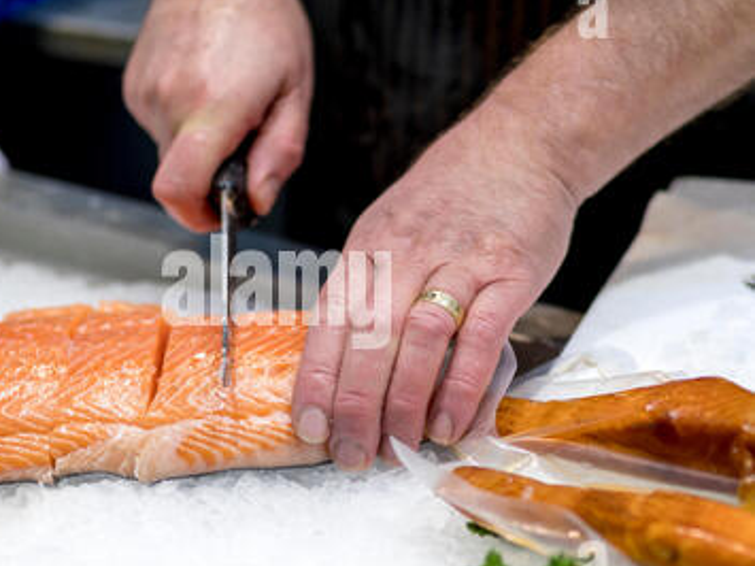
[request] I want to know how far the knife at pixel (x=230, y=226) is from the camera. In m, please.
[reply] 0.831
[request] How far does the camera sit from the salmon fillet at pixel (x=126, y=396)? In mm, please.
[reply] 753
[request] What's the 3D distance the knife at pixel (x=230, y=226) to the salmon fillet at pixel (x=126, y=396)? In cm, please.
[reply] 13.6
